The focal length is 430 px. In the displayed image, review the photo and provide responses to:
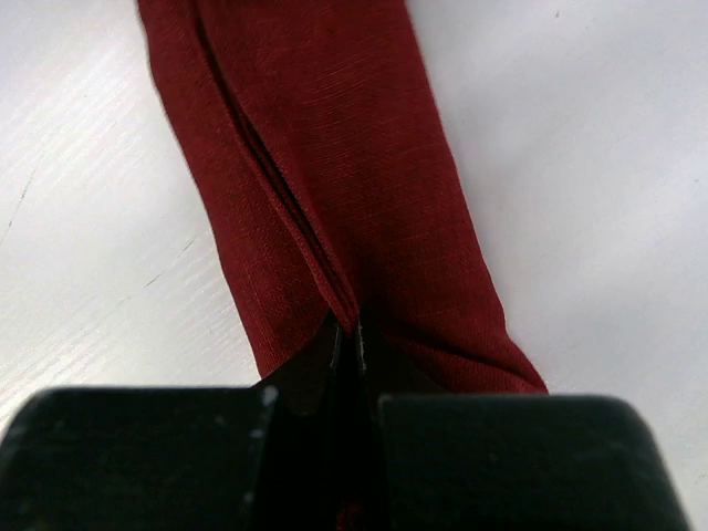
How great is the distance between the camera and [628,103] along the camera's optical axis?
0.473 feet

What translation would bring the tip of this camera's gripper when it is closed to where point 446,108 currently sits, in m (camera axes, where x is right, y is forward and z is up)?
(0.035, 0.003, 0.073)

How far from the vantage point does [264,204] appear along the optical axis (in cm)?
14.1

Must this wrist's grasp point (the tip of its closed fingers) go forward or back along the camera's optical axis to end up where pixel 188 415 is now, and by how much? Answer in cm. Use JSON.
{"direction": "back", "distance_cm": 11.7}

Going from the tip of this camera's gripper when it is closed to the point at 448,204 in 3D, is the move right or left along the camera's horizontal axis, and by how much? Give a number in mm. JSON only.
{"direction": "right", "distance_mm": 33}

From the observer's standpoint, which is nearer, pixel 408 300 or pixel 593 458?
pixel 593 458

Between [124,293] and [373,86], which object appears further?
[124,293]

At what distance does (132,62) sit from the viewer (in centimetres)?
16.7

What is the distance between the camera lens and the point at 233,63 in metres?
0.14

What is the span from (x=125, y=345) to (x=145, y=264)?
3.3cm

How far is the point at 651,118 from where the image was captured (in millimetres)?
143

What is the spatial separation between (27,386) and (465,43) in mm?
214

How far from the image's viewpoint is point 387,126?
5.56 inches

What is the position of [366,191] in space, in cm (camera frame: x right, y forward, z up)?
(0.4, 14.2, 2.4)

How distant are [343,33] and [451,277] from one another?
87 millimetres

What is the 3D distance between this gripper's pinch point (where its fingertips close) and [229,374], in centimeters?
5.2

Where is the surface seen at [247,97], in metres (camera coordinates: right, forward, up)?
(-0.035, 0.141, 0.054)

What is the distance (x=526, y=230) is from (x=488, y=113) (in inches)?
1.68

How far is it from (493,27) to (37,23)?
6.99 inches

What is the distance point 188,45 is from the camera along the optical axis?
142 millimetres

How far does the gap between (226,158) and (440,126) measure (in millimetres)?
72

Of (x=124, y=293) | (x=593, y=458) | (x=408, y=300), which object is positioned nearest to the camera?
(x=593, y=458)

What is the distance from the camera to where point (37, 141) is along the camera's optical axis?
17.2 centimetres

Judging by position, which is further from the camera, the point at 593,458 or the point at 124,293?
the point at 124,293

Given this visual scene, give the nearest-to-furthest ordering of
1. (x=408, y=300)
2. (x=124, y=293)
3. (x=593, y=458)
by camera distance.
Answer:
(x=593, y=458) < (x=408, y=300) < (x=124, y=293)

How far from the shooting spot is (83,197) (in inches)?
6.67

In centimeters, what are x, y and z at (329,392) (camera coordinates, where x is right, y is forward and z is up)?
(-0.5, 8.0, -2.3)
